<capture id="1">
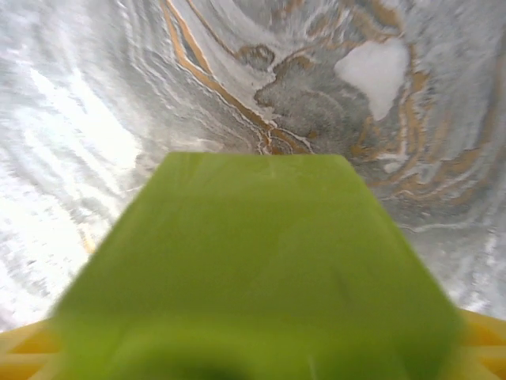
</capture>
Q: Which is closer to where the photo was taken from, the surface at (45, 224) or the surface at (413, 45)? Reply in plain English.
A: From the camera's viewpoint, the closer of the surface at (45, 224) and the surface at (413, 45) is the surface at (413, 45).
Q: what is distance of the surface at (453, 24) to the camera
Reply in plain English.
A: In camera coordinates, the surface at (453, 24) has a depth of 3.2 in.
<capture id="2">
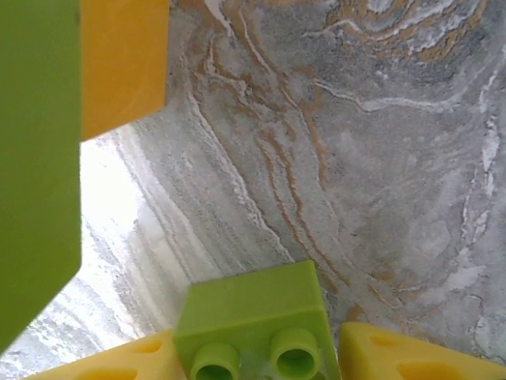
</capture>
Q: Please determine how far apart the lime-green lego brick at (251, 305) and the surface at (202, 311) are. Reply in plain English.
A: The vector from the lime-green lego brick at (251, 305) to the surface at (202, 311) has a length of 0.4 in.
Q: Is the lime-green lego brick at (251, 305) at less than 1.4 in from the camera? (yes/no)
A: No.
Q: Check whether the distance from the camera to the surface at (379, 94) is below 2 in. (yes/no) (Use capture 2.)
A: No.
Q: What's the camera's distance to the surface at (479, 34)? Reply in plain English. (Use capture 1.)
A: The z-distance from the camera to the surface at (479, 34) is 3.2 in.
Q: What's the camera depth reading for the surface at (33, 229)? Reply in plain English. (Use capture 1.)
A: The z-distance from the camera to the surface at (33, 229) is 4.3 in.
